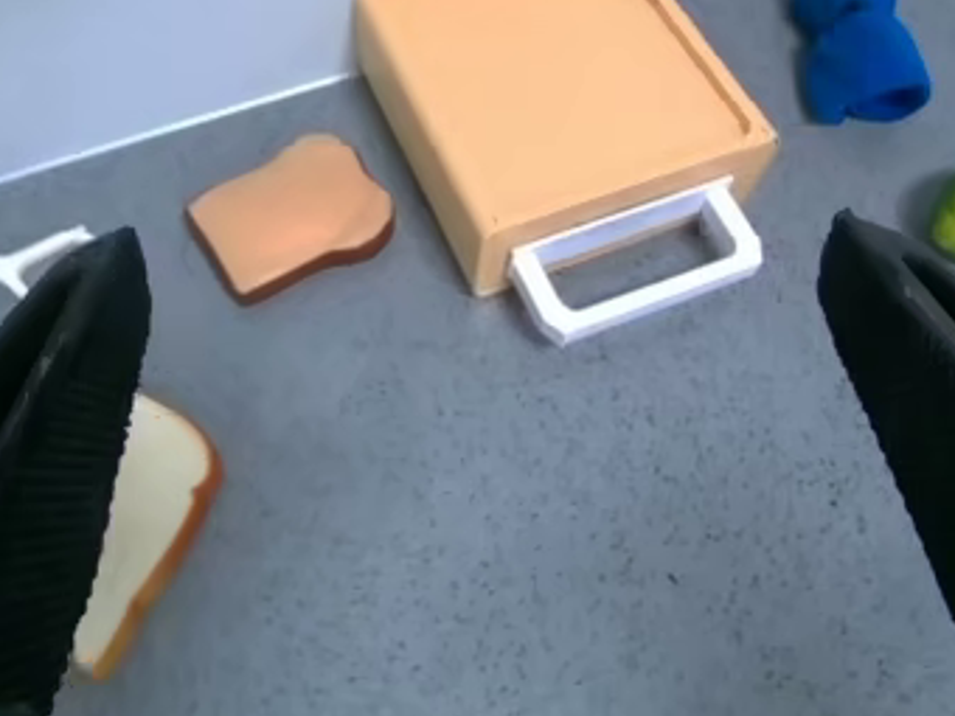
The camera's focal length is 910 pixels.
Tell me how wide the handle at <706, 203> is. (in inches)
~2.5 inches.
If I'm looking through this camera, how far away is the handle at <706, 203>? (in inches)
~22.0 inches.
